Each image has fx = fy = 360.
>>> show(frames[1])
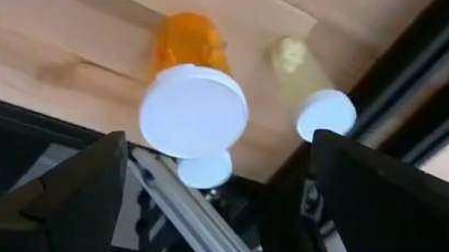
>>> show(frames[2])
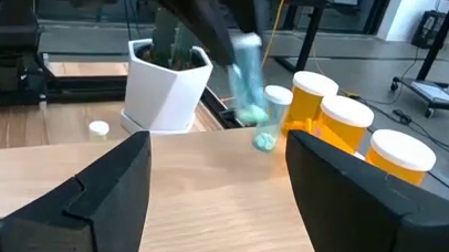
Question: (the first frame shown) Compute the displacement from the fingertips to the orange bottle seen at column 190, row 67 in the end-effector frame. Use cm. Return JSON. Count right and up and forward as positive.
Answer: {"right_cm": -1.1, "up_cm": 1.3, "forward_cm": 3.7}

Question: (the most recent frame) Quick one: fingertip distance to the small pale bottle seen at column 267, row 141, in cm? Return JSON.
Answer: {"result_cm": 25.4}

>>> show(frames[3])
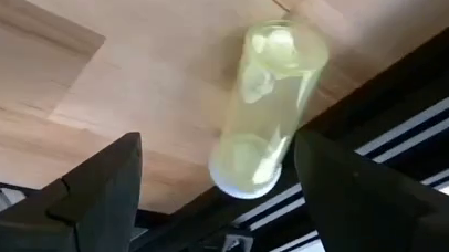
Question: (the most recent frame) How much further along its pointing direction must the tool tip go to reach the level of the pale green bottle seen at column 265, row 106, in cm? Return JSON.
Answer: {"result_cm": 0.8}

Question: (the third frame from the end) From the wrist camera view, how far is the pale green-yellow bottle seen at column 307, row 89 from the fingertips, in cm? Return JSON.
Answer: {"result_cm": 7.7}

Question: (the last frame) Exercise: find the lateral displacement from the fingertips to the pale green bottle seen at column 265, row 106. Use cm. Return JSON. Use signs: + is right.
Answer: {"right_cm": 1.3}

